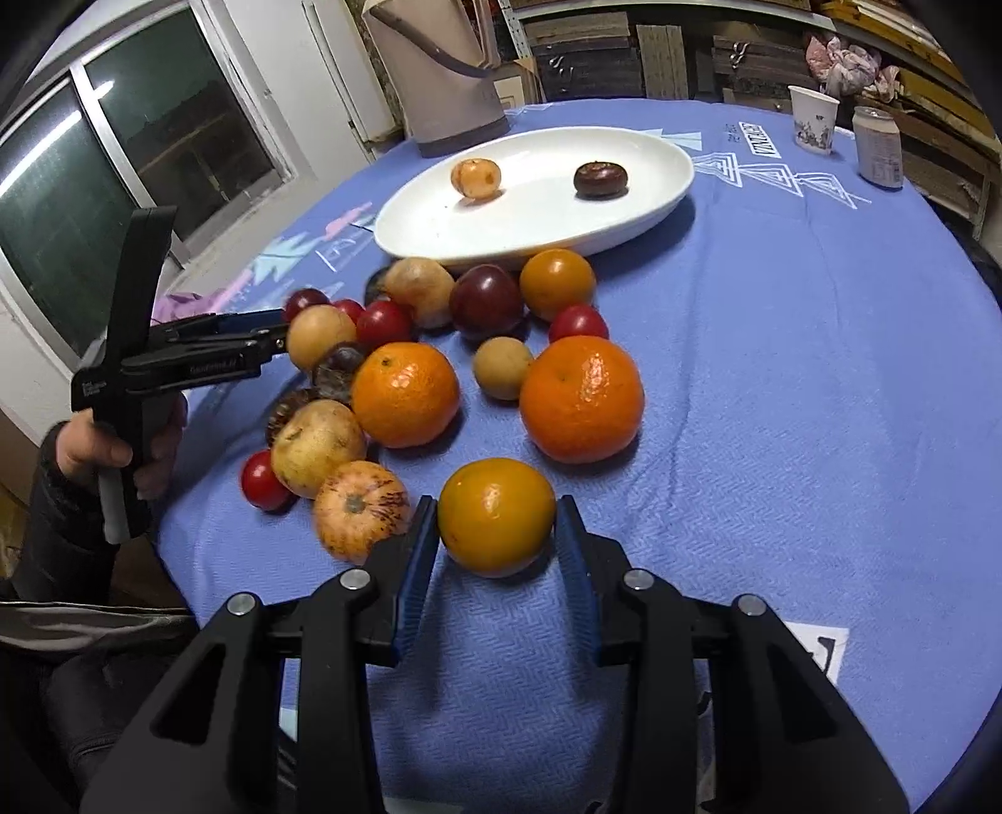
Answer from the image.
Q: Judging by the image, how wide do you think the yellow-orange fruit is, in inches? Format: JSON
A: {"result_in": 1.4}
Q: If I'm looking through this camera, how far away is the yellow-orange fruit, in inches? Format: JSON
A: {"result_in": 4.0}
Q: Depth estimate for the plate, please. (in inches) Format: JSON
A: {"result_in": 10.4}
